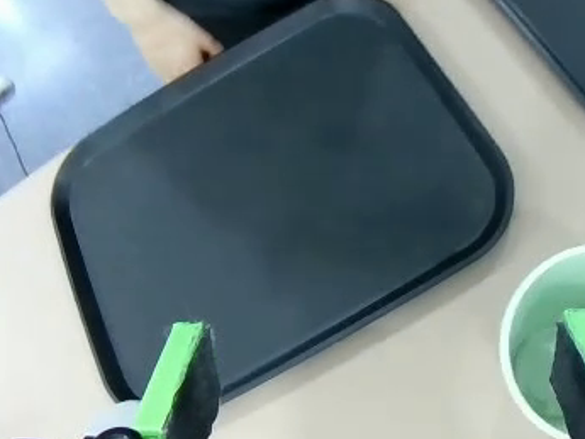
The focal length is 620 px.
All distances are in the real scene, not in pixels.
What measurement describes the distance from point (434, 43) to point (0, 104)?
5.774ft

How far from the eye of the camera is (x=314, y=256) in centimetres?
44.7

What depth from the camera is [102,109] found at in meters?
1.693

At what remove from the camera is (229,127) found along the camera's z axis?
1.648ft

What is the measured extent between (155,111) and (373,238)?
0.228m

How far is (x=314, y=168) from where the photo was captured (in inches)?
18.44

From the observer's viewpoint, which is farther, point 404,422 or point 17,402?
point 17,402

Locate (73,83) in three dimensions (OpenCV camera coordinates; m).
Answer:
(-0.674, -0.395, 1.761)

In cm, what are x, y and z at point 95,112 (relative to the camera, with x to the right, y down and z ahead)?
(-57.3, -29.5, 169.9)

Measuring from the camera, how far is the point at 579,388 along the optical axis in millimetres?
112

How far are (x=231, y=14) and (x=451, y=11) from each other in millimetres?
219

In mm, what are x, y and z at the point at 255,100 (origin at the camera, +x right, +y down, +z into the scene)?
(-32, -97, 503)

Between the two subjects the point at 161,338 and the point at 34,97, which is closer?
the point at 161,338

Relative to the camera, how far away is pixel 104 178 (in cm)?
52.6

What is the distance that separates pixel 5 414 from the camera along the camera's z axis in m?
0.490

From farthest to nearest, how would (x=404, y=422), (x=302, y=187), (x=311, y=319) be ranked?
(x=302, y=187) > (x=311, y=319) > (x=404, y=422)

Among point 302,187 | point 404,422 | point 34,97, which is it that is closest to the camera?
point 404,422

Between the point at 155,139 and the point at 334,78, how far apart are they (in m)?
0.163

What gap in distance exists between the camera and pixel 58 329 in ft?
1.635

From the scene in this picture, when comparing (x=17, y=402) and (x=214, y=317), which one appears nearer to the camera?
(x=214, y=317)

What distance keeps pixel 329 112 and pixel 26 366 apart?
0.341 metres

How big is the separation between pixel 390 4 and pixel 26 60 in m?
1.731

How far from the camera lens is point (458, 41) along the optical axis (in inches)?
18.55
